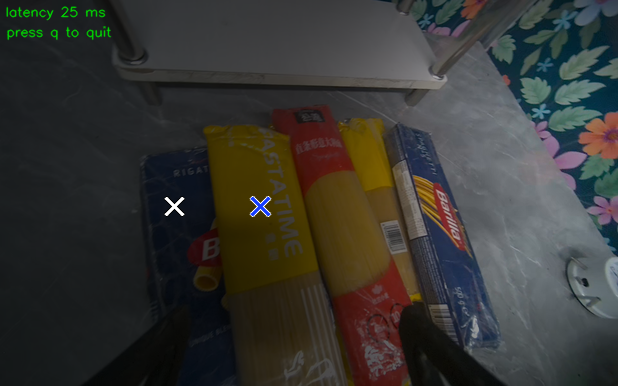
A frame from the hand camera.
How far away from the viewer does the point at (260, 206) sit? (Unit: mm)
194
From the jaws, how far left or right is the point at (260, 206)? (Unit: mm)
left: 30
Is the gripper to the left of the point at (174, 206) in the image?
Nope.
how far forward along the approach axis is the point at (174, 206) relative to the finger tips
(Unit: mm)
117
